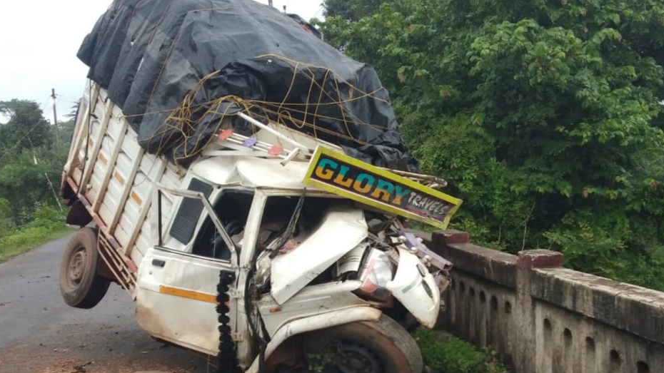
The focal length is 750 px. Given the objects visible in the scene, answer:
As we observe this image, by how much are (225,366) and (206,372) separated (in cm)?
113

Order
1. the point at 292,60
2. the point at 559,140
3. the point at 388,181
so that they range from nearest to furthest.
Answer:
the point at 388,181 → the point at 292,60 → the point at 559,140

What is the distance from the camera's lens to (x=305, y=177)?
5667 mm

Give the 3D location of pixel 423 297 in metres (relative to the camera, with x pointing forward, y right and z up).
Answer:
(5.44, 0.67, -0.81)

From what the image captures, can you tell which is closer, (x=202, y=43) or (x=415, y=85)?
(x=202, y=43)

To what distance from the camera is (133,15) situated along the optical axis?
872 centimetres

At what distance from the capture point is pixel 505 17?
36.5ft

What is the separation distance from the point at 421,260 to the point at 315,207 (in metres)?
1.11

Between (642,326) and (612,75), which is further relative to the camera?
(612,75)

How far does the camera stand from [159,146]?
7.10 metres

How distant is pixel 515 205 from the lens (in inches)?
414

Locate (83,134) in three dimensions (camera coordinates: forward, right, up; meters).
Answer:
(9.63, -3.16, 0.66)

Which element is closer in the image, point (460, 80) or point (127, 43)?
point (127, 43)

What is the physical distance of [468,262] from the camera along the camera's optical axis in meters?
7.25

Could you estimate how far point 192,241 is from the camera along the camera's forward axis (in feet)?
21.4

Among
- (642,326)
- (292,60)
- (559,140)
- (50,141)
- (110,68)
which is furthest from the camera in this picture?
(50,141)

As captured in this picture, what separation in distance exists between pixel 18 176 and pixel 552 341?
1540 inches

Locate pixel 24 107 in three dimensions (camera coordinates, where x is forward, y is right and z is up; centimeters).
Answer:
(4883, -1972, 509)

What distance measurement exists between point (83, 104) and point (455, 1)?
19.3 feet

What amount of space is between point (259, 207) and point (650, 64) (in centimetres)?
847

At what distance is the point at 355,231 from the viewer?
581 centimetres

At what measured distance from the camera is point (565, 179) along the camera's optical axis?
10.8 metres

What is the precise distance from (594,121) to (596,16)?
82.0 inches
